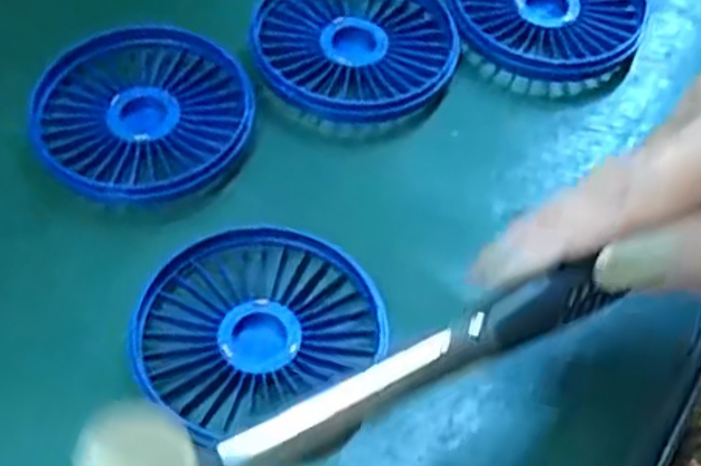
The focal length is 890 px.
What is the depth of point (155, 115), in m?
0.353
